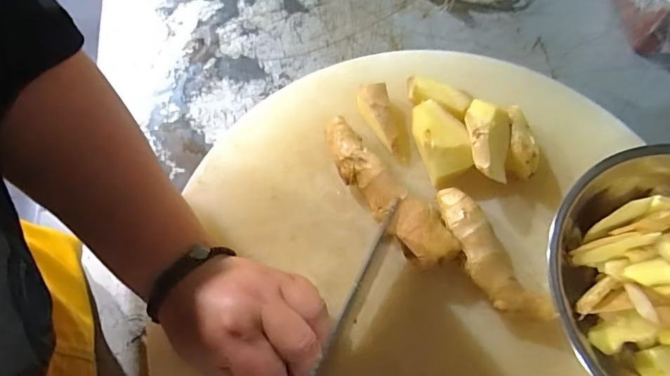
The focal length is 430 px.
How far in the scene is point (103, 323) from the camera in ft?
1.193

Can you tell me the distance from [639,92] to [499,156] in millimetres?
224

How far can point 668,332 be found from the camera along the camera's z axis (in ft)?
0.918

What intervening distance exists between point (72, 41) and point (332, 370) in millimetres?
263

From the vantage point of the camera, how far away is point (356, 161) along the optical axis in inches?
13.05

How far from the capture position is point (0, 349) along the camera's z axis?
16.9 centimetres

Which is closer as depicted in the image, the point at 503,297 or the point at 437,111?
the point at 503,297

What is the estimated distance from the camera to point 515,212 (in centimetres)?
33.8

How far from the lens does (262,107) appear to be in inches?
15.19

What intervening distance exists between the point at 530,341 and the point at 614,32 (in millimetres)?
344

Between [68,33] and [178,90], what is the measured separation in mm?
188

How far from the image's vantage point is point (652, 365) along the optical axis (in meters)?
0.285

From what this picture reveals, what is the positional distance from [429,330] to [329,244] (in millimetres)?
96

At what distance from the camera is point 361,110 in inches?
14.30

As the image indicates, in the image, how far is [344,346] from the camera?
29.5 centimetres

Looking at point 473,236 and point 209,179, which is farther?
point 209,179

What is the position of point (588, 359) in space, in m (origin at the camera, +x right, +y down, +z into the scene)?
(0.160, 0.108, 0.274)

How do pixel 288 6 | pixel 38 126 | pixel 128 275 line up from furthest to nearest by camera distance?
pixel 288 6
pixel 128 275
pixel 38 126

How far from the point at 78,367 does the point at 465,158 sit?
0.315m

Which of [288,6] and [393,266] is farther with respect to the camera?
[288,6]

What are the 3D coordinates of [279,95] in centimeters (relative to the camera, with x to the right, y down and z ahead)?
(-4.9, -8.2, 38.8)

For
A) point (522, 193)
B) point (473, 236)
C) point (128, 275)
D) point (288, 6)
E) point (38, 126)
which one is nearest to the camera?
point (38, 126)

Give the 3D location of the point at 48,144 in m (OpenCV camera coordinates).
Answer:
(-0.161, -0.025, 0.244)
